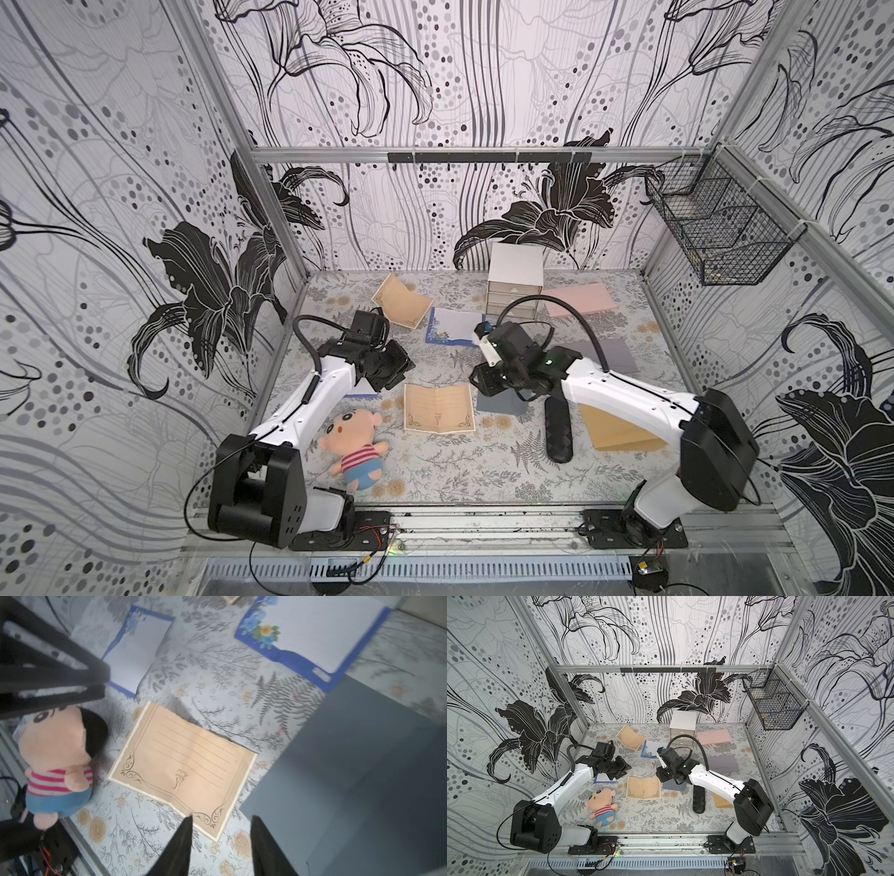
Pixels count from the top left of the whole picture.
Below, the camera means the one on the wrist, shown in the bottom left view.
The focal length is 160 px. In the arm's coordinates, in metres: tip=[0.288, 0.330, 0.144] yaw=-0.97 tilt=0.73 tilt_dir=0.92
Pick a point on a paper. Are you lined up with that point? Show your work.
Paper: at (186, 766)
Where the gripper would land if lowered straight down: (246, 797)
Error right in the picture: about -0.096 m
Error up in the picture: about 0.040 m
Picture right, in the arm's axes = (cos(yaw), sin(yaw)) = (cos(-0.97), sin(-0.97)) = (0.565, -0.825)
Picture up, in the arm's axes = (-sin(yaw), cos(yaw)) = (0.825, 0.565)
Move = error right * picture right + error up * picture up = -0.096 * (0.565, -0.825) + 0.040 * (0.825, 0.565) = (-0.021, 0.102) m
Goal = tip + move = (0.288, 0.330) + (-0.021, 0.102) = (0.267, 0.432) m
Length of the move = sqrt((-0.021)^2 + 0.102^2) = 0.104 m
Lined up (within 0.02 m)? 0.104 >= 0.02, so no
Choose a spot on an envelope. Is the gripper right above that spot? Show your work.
Envelope: at (363, 778)
Where the gripper would land if lowered straight down: (246, 797)
Error right in the picture: about 0.136 m
Error up in the picture: about 0.025 m
Picture right, in the arm's axes = (cos(yaw), sin(yaw)) = (cos(-0.97), sin(-0.97)) = (0.565, -0.825)
Picture up, in the arm's axes = (-sin(yaw), cos(yaw)) = (0.825, 0.565)
Move = error right * picture right + error up * picture up = 0.136 * (0.565, -0.825) + 0.025 * (0.825, 0.565) = (0.097, -0.098) m
Goal = tip + move = (0.288, 0.330) + (0.097, -0.098) = (0.385, 0.232) m
Length of the move = sqrt(0.097^2 + (-0.098)^2) = 0.138 m
Lined up (within 0.02 m)? 0.138 >= 0.02, so no
